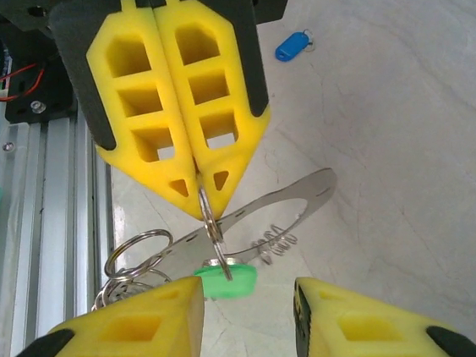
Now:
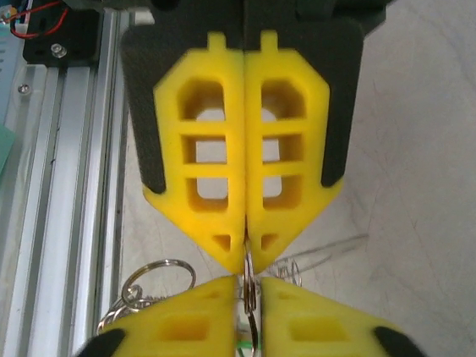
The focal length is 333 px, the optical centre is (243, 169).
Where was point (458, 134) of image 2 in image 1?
[427, 119]
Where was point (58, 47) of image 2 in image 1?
[37, 104]
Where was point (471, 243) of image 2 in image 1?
[462, 219]
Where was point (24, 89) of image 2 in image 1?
[8, 146]
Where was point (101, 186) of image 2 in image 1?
[90, 225]
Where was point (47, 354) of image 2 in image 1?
out of view
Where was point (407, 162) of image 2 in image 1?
[383, 153]
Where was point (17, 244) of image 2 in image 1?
[12, 295]
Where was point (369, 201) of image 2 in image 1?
[353, 196]
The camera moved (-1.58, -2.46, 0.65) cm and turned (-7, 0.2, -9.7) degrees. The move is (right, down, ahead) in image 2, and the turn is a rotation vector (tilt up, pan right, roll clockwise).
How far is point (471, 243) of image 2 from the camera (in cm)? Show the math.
Same point in image 1: (462, 219)
Lens distortion: small
Corrected for the turn = (462, 219) rotated by (7, -0.2, 9.7) degrees = (449, 213)
Parallax in y = 213 - 243 = -30 px
Pixels from centre = 213 - 169 = 44 px
Depth = (focal length · move down - pixels from centre · move ahead) / parallax = (333 · (-2.46) - 44 · 0.65) / (-30) = (-819.18 - 28.6) / (-30) = -847.78 / (-30) = 28.3 cm
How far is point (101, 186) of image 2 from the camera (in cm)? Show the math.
Same point in image 1: (90, 225)
Lens distortion: small
Corrected for the turn = (90, 225) rotated by (7, -0.2, 9.7) degrees = (86, 158)
Parallax in y = 158 - 186 = -28 px
Pixels from centre = 158 - 169 = -11 px
Depth = (focal length · move down - pixels from centre · move ahead) / parallax = (333 · (-2.46) - (-11) · 0.65) / (-28) = (-819.18 - (-7.15)) / (-28) = -812.03 / (-28) = 29.0 cm
